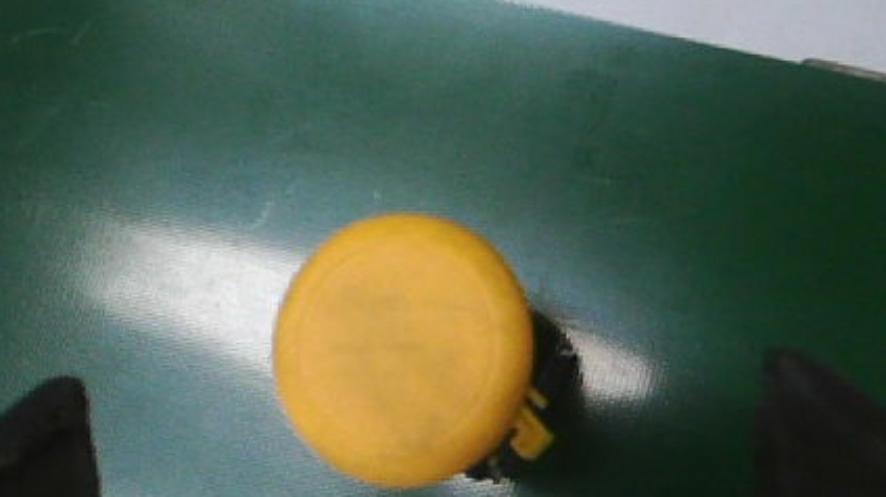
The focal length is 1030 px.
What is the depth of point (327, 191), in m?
0.23
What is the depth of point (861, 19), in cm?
28.6
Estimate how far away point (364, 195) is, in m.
0.23
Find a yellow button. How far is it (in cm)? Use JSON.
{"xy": [404, 328], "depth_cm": 14.6}
